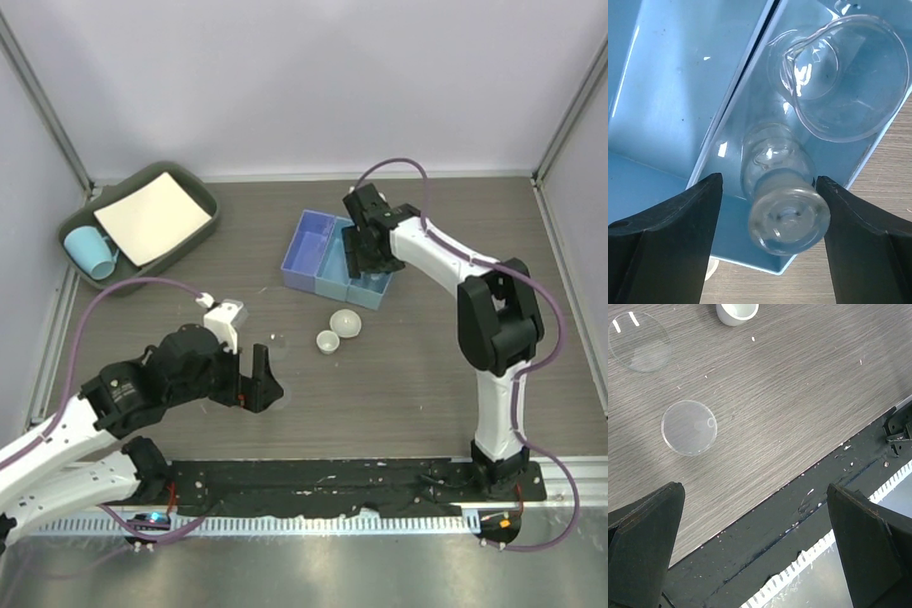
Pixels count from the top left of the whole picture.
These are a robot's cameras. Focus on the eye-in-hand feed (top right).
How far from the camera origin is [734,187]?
0.690 ft

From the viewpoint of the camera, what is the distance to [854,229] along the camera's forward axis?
83mm

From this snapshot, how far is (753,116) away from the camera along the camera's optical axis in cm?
18.4

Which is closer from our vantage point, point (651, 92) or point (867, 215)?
point (867, 215)

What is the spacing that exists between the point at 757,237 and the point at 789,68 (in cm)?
11.9

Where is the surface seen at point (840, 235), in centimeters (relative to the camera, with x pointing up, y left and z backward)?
(-3.4, -3.3, -10.0)

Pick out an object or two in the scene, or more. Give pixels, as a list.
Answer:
- small clear flask [781, 189]
- clear beaker [848, 76]

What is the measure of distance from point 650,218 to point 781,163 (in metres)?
0.066

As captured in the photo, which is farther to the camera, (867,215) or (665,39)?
(665,39)

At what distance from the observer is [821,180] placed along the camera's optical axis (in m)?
0.137

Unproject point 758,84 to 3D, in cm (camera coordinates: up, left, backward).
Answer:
(4.8, 0.1, -17.6)

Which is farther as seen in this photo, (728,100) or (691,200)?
(728,100)

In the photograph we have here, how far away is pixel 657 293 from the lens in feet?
0.255

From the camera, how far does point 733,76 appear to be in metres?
0.174

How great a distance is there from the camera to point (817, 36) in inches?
6.26

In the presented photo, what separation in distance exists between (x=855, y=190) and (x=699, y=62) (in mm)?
167

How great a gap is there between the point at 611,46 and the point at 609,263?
0.135 m

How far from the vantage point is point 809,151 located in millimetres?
185
